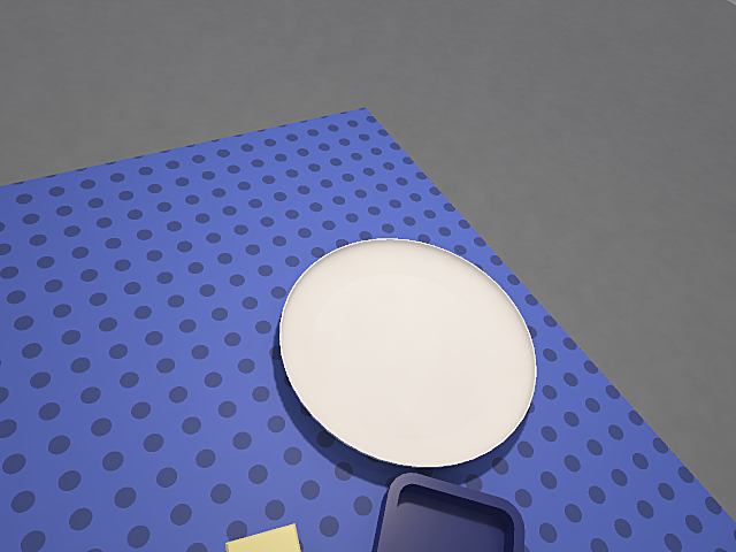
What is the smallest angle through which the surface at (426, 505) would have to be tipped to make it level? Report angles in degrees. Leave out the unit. 0
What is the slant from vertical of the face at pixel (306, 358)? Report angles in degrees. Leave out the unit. 70
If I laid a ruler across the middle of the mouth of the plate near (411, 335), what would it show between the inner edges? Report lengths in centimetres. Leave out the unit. 22
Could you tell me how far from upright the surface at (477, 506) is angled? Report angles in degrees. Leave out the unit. 5
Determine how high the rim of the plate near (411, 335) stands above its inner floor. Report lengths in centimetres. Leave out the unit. 2
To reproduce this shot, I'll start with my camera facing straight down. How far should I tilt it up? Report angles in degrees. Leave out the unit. 39
